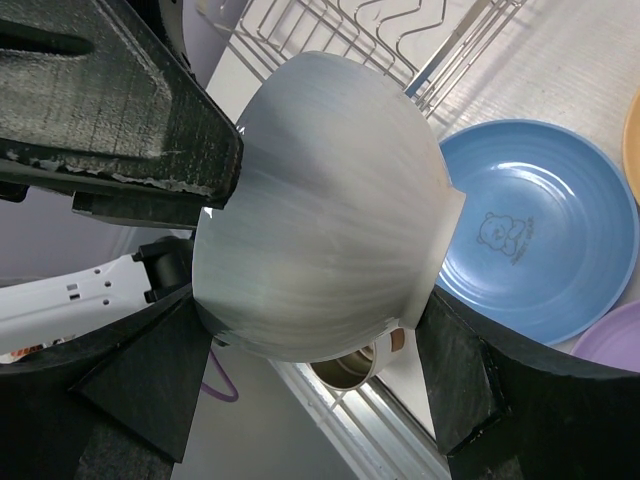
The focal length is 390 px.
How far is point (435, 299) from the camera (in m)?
0.12
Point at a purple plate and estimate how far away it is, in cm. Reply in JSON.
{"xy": [610, 344], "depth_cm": 30.5}
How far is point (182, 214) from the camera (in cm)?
12.2
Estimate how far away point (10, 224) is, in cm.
58.3
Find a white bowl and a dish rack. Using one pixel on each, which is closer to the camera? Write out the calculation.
White bowl: pixel (321, 257), depth ≈ 10.0 cm
Dish rack: pixel (381, 34), depth ≈ 44.6 cm
Compare the depths: 10.0 < 44.6
Answer: white bowl
